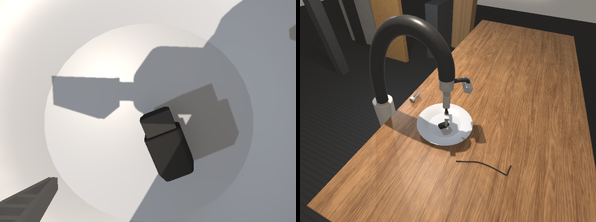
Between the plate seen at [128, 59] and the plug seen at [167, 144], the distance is 2 inches.
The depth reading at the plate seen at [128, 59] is 7 inches.
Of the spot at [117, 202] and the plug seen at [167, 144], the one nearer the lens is the plug seen at [167, 144].
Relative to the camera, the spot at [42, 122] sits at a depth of 8 inches.
